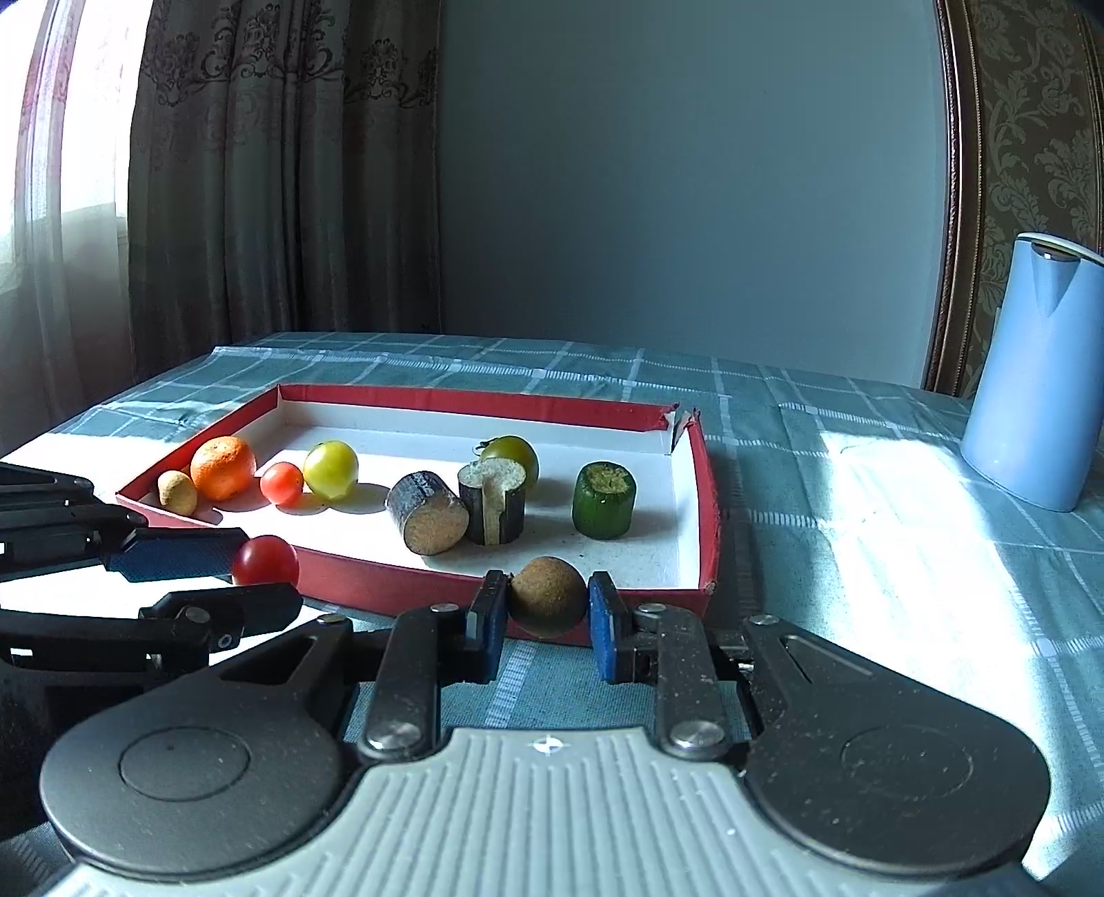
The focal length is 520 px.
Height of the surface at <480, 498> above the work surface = 27 millimetres.
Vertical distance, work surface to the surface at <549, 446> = 0 millimetres.
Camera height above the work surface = 154 millimetres.
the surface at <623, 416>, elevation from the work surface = 25 millimetres.
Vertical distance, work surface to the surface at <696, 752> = 98 millimetres.
